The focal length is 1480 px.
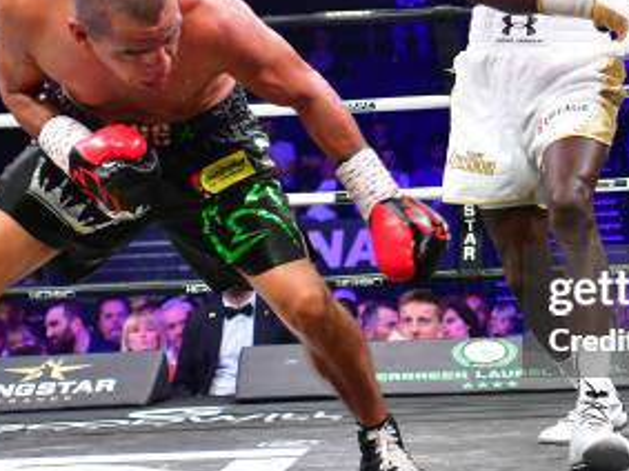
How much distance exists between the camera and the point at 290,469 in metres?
2.78

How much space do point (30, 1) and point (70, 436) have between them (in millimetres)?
1416

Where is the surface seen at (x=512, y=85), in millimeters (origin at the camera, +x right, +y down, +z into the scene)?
(424, -322, 3150)

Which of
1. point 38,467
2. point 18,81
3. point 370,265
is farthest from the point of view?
point 370,265

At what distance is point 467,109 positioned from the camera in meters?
3.25

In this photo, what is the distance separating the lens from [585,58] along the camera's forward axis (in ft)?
9.99

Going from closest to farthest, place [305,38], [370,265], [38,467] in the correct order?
[38,467]
[370,265]
[305,38]

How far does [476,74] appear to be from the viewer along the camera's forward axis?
127 inches

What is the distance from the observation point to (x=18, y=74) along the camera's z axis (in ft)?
8.09

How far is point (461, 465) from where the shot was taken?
278 cm

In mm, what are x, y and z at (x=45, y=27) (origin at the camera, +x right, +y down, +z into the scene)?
(-428, -332, 2374)

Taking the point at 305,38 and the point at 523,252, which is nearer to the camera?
the point at 523,252

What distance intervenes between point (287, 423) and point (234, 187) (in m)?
1.17

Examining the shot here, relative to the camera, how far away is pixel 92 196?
2354 mm

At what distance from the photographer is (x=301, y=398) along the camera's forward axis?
158 inches

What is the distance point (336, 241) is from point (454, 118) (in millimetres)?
3767

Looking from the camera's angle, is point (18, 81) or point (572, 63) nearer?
point (18, 81)

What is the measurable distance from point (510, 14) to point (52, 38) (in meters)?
1.13

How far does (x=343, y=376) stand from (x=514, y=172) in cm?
83

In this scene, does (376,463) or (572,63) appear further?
(572,63)

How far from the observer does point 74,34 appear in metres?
2.23

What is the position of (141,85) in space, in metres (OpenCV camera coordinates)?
(-0.26, -0.22, 2.20)

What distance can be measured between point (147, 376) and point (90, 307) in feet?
8.87
